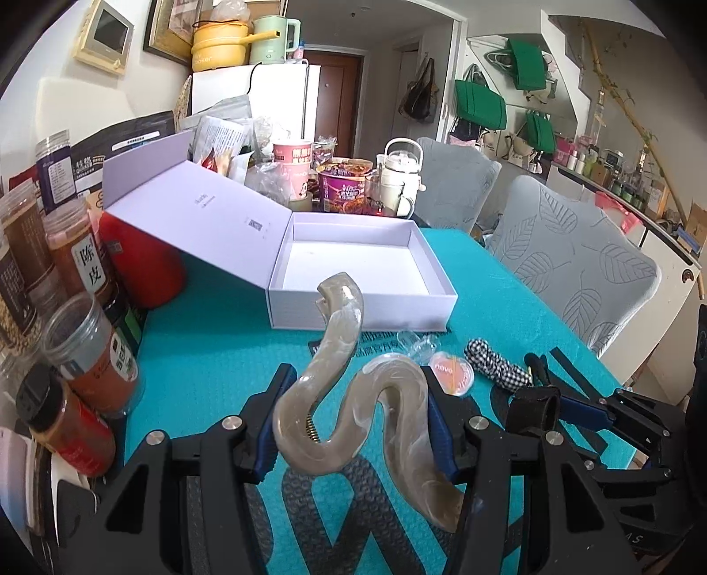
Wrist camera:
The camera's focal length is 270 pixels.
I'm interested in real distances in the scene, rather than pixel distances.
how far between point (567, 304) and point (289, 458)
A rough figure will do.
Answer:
61 cm
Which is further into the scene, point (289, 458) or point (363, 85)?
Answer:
Point (363, 85)
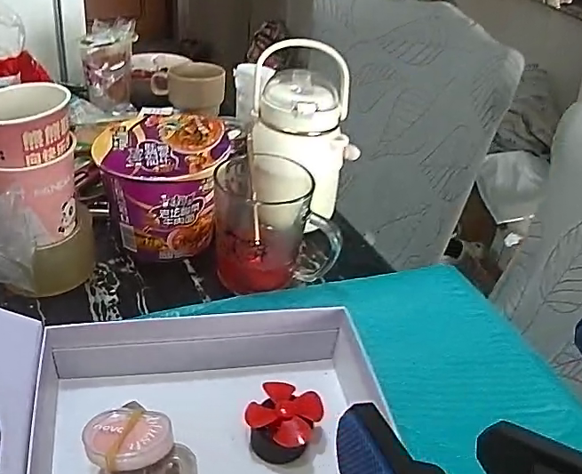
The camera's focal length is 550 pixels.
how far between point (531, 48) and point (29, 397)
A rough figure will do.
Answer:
221 cm
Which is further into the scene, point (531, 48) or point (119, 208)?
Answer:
Point (531, 48)
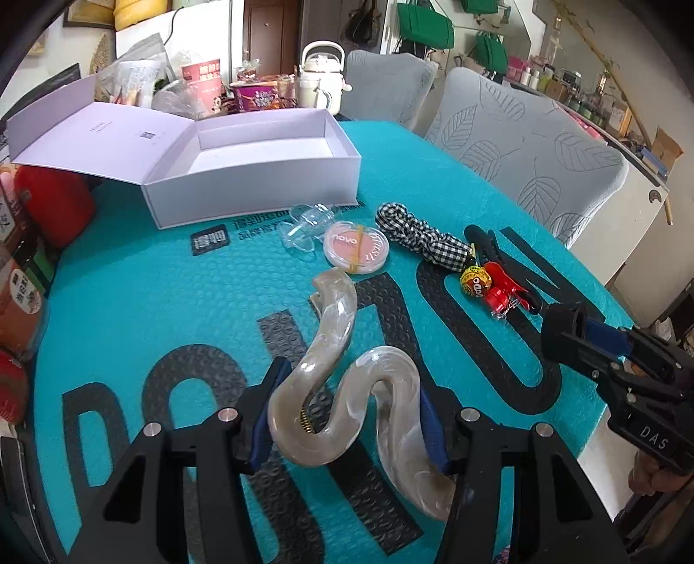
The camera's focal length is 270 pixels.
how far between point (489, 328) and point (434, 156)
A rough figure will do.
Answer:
32 cm
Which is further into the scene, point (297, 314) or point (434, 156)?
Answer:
Point (434, 156)
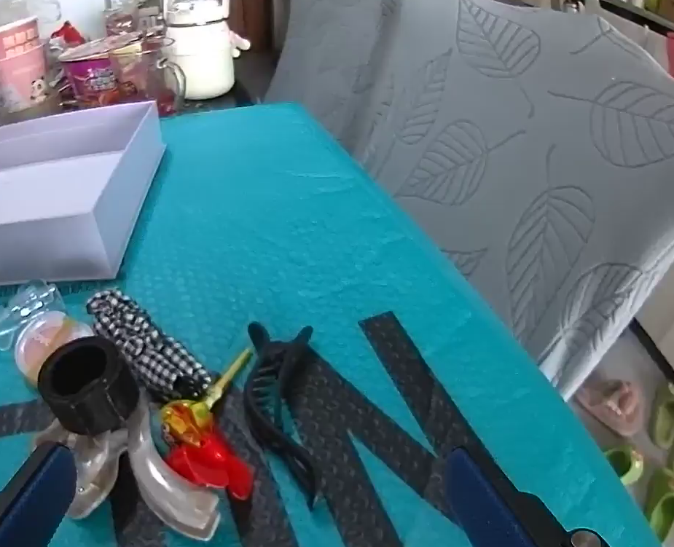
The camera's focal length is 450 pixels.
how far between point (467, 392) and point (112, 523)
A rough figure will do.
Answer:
20 cm
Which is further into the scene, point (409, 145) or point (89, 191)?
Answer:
Point (409, 145)
